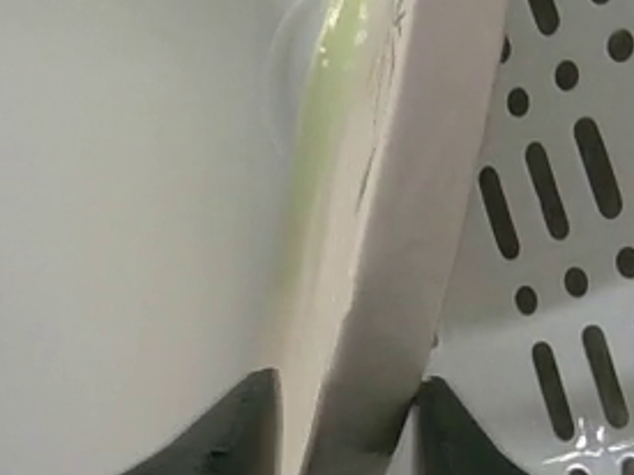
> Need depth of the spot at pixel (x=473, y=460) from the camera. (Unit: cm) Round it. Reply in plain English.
Around 10cm.
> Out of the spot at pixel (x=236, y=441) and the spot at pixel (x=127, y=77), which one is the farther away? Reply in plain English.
The spot at pixel (x=127, y=77), by depth.
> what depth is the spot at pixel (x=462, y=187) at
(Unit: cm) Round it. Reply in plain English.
Roughly 11cm.
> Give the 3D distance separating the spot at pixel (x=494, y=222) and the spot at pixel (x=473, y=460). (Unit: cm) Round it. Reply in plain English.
19cm
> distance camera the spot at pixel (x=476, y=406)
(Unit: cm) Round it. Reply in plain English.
29cm from the camera.
